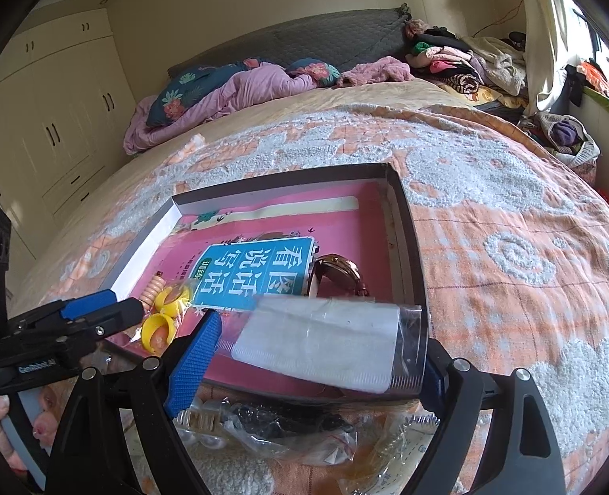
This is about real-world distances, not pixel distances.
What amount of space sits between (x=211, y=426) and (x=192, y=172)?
0.516 meters

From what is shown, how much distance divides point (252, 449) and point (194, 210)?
312mm

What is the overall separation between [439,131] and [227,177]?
0.427 metres

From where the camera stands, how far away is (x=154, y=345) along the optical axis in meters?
0.169

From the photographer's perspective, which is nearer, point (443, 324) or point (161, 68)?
point (443, 324)

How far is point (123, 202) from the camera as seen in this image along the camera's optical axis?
1.744 feet

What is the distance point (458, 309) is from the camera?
0.463 feet

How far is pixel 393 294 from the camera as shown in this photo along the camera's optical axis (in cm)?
16.6

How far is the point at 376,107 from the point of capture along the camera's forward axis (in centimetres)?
52.9

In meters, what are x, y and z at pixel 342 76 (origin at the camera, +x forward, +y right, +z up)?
(1.043, 0.198, 0.898)

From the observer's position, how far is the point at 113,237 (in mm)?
370

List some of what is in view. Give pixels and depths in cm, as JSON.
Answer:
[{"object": "white card", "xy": [319, 342], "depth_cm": 9.5}, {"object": "watch", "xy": [339, 271], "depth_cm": 16.2}]

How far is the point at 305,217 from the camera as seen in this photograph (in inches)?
10.18

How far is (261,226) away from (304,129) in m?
0.387

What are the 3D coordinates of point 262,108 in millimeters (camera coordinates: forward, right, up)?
(1078, -212, 705)

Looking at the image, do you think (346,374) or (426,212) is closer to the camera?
(346,374)

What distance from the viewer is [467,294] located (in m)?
0.146

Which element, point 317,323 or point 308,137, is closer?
point 317,323
